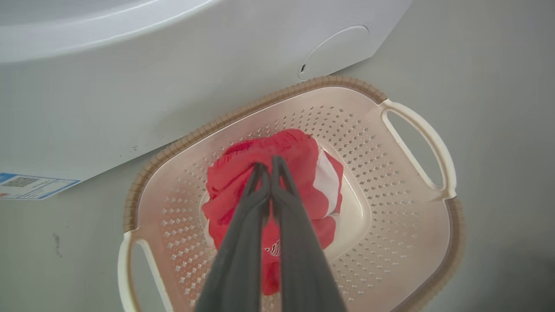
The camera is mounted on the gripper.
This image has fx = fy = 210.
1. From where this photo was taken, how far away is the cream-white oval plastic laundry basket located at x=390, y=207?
312 mm
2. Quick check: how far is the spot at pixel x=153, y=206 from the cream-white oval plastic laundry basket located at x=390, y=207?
311 mm
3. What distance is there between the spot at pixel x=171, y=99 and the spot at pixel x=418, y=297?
321 mm
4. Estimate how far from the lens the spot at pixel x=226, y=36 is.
187 mm
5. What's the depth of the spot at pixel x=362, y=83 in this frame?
236 mm
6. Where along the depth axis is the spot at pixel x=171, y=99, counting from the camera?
239 mm
